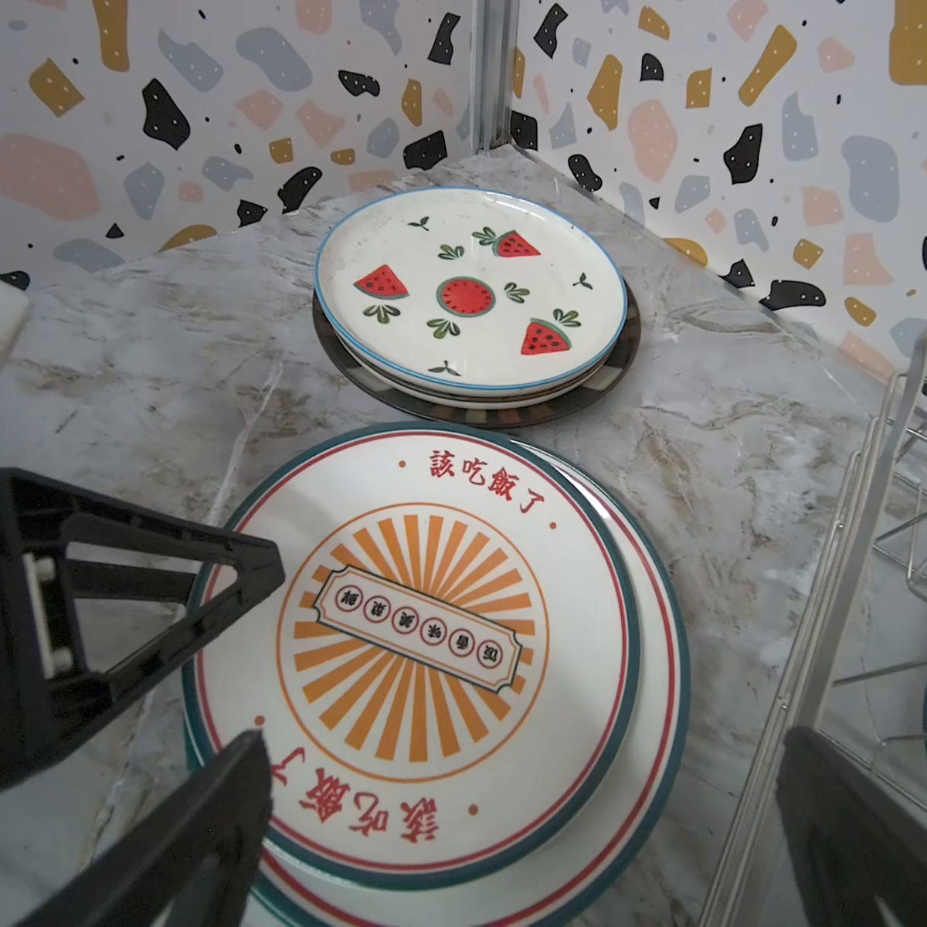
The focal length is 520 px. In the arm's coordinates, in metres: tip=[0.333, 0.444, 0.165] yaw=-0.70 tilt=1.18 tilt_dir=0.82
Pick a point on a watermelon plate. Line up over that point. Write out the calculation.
Watermelon plate: pixel (471, 297)
Going straight down, the gripper lands at: (486, 842)
Gap right in the picture ≈ -0.022 m
Gap up in the picture ≈ 0.286 m
Picture right, in the arm's axes = (cos(yaw), sin(yaw)) = (cos(-0.70), sin(-0.70)) = (0.765, -0.644)
Picture up, in the arm's axes = (-sin(yaw), cos(yaw)) = (0.644, 0.765)
Move = gap right · picture right + gap up · picture up = -0.022 · (0.765, -0.644) + 0.286 · (0.644, 0.765) = (0.167, 0.233) m
Target = tip + move = (0.333, 0.444) + (0.167, 0.233) = (0.500, 0.677) m
Length of the move = √(0.167² + 0.233²) = 0.287 m
Lined up before the move (within 0.02 m)? 0.287 ≥ 0.02, so no
